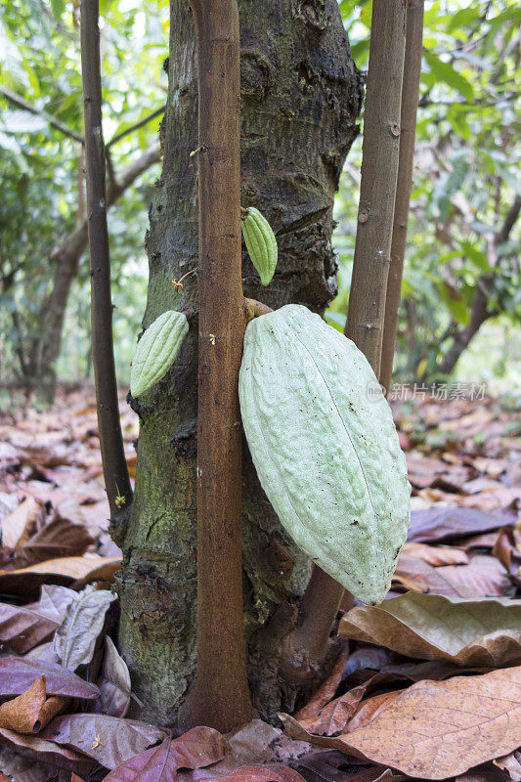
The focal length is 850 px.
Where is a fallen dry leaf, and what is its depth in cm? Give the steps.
Position in the image: (103, 736)
Edge pixels: (44, 730), (162, 740)
Apparent span = √((162 - 44)² + (740 - 730)²) = 118 px
Real span ≈ 7.0 cm
Depth = focal length × real span / apparent span = 850 × 7.0 / 118 = 50.4 cm
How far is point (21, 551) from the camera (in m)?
0.694
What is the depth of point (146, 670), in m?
0.546
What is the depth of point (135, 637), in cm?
54.9
